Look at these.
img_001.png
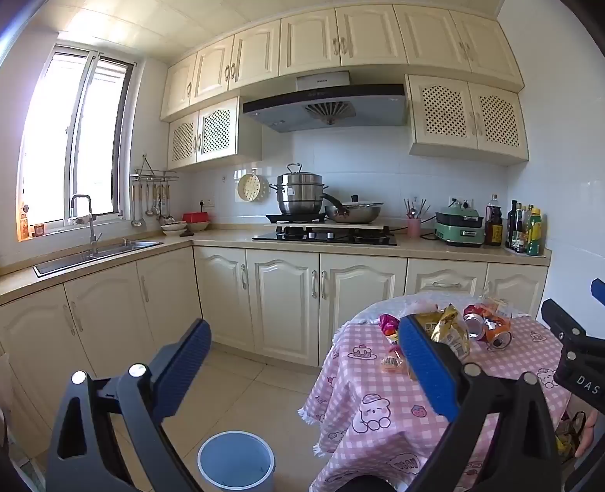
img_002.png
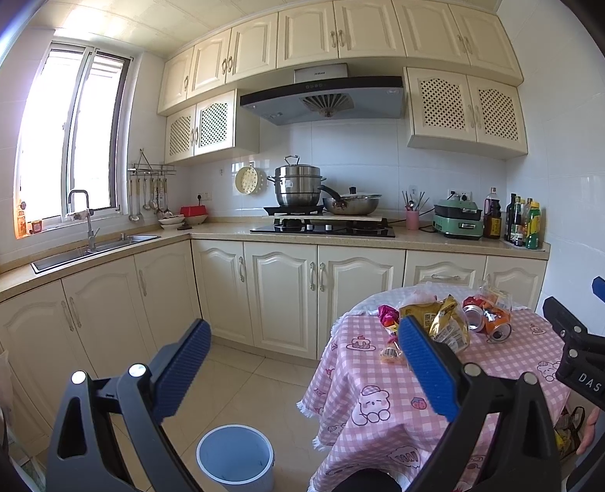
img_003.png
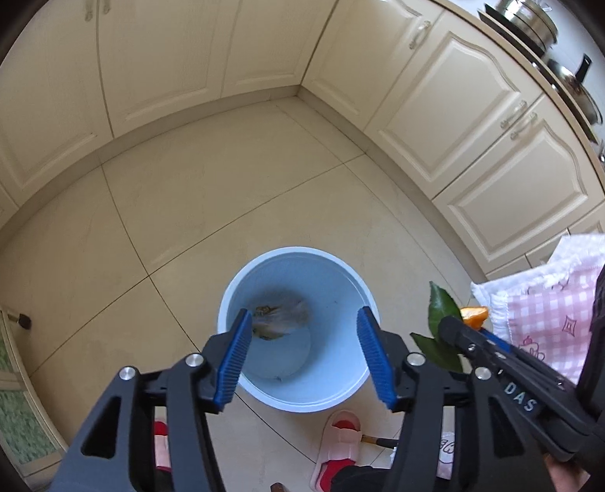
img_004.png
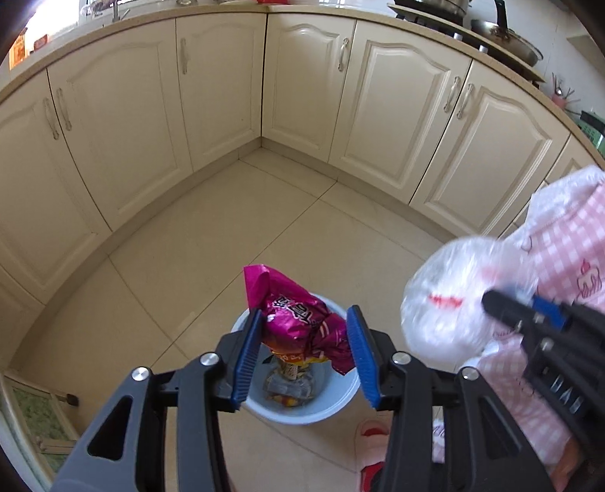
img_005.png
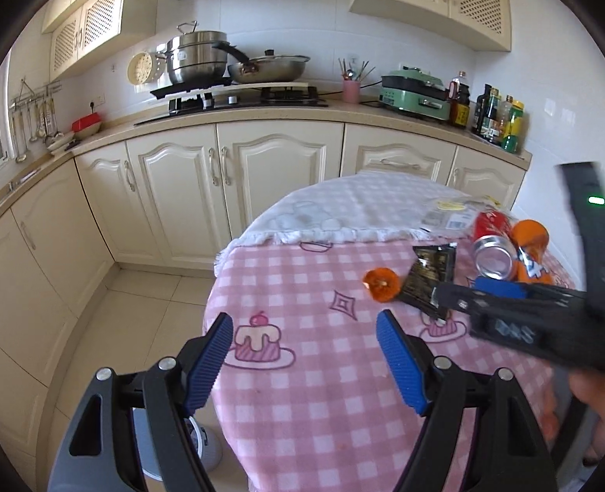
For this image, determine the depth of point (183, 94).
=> 71.1 cm, roughly.
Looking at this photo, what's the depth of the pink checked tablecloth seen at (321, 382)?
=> I'd say 14.4 cm.
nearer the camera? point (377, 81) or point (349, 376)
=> Looks like point (349, 376).
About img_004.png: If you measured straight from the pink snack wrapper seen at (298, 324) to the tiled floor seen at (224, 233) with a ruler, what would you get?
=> That's roughly 79.4 cm.
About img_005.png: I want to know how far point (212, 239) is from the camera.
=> Estimated at 96.6 cm.
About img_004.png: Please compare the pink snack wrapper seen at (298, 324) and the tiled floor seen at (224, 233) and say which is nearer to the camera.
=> The pink snack wrapper is in front.
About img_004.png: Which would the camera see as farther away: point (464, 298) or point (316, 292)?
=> Looks like point (316, 292).
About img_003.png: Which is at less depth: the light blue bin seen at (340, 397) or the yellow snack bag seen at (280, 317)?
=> Going with the light blue bin.
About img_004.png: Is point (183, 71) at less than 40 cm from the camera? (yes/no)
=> No
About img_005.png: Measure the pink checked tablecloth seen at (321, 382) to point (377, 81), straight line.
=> About 130.5 cm apart.
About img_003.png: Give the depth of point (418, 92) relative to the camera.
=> That's 65.1 cm.
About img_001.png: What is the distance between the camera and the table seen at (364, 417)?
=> It's 28.0 cm away.
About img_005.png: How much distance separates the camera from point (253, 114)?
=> Depth: 63.8 cm.
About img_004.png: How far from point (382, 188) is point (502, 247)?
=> Just about 88.7 cm.
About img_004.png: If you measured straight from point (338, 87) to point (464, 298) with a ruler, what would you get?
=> It comes to 90.8 cm.
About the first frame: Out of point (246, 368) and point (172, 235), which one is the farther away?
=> Point (172, 235) is the farther one.
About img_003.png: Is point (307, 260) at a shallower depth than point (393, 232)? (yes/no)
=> Yes
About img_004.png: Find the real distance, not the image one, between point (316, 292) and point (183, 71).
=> I'd say 89.1 cm.
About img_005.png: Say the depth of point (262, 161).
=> 74.7 cm, roughly.
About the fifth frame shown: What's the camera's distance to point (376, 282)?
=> That's 21.3 cm.
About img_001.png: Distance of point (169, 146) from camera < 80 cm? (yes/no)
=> No
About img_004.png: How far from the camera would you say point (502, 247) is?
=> The depth is 13.4 cm.
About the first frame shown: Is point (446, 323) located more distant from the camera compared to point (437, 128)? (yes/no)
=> No
